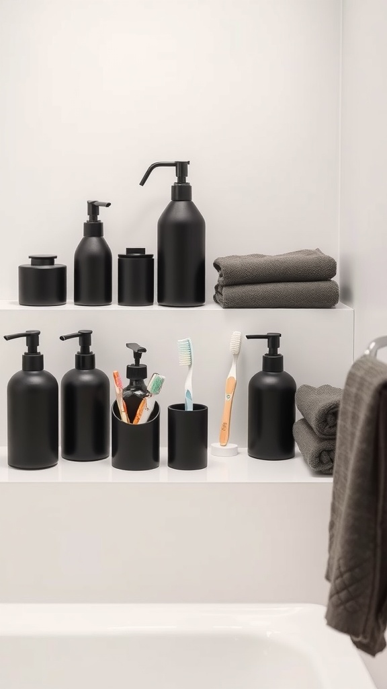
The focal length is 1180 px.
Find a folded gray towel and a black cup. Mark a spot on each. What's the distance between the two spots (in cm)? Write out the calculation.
Folded gray towel: pixel (278, 295), depth: about 190.2 cm
Black cup: pixel (187, 437), depth: about 181.3 cm
Gap in the image plane: about 26.6 cm
Depth gap = 190.2 - 181.3 = 8.9 cm
Distance = sqrt(gap in the image plane^2 + depth gap^2) = sqrt(26.6^2 + 8.9^2) = 28.0 cm
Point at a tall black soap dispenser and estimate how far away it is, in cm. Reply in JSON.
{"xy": [180, 245], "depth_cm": 191.5}
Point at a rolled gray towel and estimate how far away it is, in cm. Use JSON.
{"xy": [275, 268], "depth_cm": 188.4}
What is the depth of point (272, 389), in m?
1.848
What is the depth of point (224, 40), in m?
2.012
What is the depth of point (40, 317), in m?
1.914
